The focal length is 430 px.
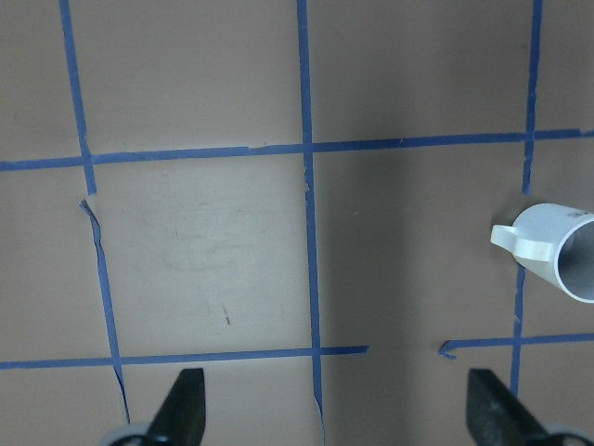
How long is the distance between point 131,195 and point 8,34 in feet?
0.665

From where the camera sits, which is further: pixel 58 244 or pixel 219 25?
pixel 58 244

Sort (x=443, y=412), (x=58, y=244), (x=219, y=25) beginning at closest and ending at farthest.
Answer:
(x=219, y=25) < (x=58, y=244) < (x=443, y=412)

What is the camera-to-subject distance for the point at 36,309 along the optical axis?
502 millimetres

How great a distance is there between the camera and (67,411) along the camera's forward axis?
52.9 cm

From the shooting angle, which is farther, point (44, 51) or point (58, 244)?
point (58, 244)

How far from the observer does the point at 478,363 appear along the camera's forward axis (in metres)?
0.518

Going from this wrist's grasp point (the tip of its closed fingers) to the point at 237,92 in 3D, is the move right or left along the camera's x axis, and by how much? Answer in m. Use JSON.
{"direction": "left", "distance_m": 0.079}

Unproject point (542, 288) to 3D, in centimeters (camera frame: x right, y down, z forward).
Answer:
(28.1, 7.7, 49.9)

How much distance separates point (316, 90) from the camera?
0.453 meters

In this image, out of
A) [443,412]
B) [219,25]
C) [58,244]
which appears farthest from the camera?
[443,412]

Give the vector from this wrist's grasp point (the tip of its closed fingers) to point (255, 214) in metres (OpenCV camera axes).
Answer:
(-0.063, -0.068, 0.319)

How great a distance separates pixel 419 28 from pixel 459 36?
42 millimetres

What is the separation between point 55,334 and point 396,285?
407 millimetres

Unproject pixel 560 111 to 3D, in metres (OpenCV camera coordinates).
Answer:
(0.277, -0.118, 0.458)

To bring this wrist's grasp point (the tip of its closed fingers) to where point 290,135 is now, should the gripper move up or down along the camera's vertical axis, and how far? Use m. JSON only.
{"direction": "up", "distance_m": 0.152}

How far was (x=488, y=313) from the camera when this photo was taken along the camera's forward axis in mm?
505

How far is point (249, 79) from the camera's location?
1.478ft

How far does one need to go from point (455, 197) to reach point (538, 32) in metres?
0.188

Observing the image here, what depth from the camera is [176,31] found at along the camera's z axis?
0.440 meters

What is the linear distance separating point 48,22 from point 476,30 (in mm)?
439

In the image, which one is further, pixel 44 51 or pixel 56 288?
pixel 56 288

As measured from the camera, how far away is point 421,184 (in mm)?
473

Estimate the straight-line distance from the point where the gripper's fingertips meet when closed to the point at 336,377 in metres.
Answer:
0.385

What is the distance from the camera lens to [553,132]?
0.462m

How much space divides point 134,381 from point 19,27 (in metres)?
0.412

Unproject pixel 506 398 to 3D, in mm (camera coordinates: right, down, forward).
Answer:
(59, 51, 123)
